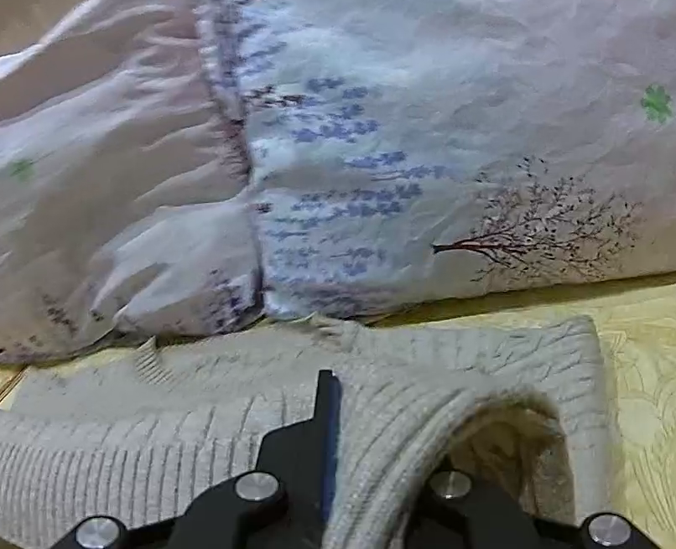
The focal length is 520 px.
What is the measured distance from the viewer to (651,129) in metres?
0.273

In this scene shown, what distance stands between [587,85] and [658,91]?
0.050m

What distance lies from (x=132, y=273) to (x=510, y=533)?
0.435 meters

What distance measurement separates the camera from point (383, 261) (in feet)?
1.194

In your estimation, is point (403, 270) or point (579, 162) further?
point (403, 270)

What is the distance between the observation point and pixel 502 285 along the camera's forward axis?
0.356 metres

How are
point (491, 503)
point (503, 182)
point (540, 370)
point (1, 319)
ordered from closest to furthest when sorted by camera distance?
point (491, 503) → point (540, 370) → point (503, 182) → point (1, 319)

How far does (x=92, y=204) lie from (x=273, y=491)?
0.422m

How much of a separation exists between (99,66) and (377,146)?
0.850 feet

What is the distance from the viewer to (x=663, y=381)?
25.4 cm

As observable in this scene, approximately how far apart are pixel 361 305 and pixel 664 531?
0.263 m

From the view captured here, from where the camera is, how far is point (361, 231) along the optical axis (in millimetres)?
362

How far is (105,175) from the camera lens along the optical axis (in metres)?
0.417

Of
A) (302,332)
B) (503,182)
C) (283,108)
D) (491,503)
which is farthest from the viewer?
(302,332)

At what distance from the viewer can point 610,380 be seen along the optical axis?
0.271 metres

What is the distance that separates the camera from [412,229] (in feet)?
1.139

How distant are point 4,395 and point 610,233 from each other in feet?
2.088

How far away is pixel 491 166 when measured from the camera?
0.312m

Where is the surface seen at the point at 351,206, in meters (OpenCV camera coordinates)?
(0.010, -0.047, 0.359)

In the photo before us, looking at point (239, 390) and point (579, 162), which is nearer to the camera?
point (579, 162)

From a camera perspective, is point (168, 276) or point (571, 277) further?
point (168, 276)

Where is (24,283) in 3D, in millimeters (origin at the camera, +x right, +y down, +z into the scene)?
(-327, 12, 468)

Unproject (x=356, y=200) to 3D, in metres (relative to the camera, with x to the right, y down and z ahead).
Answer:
(0.013, -0.051, 0.356)
